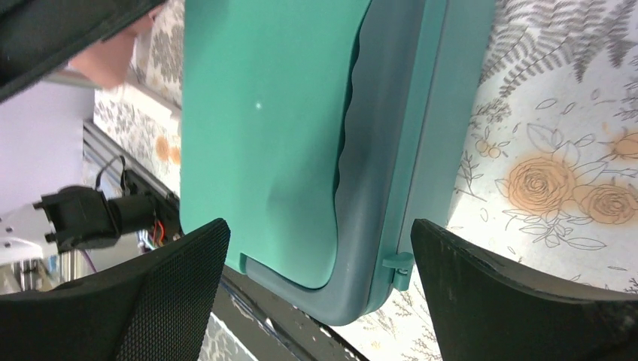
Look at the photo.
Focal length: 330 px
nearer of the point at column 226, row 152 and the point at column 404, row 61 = point at column 404, row 61
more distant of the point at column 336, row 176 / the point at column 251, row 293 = point at column 251, row 293
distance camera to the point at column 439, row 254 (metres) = 0.117
